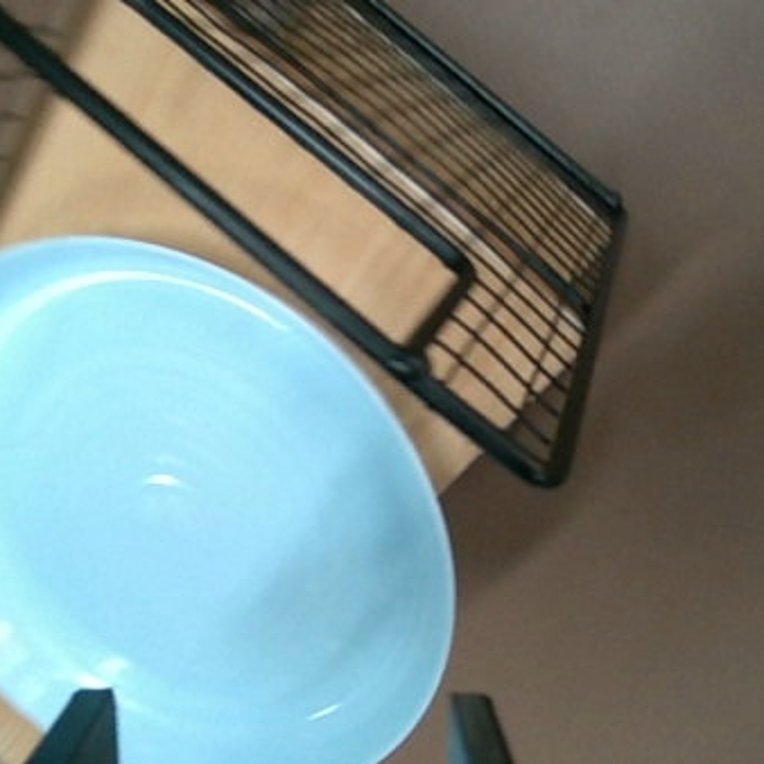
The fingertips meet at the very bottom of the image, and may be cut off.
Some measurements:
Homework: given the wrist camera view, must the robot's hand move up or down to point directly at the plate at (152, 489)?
up
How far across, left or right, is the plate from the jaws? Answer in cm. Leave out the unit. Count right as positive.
-4.8
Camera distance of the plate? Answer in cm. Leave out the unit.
26.8
